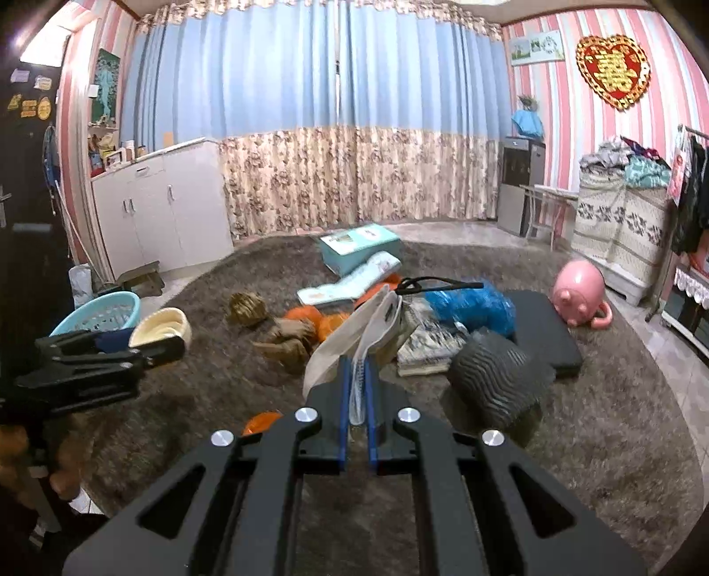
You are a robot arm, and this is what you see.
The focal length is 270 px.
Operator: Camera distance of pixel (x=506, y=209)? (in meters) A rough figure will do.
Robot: about 2.5 m
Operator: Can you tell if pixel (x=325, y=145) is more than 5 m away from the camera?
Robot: no
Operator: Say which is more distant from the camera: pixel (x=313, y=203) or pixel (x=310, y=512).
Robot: pixel (x=313, y=203)
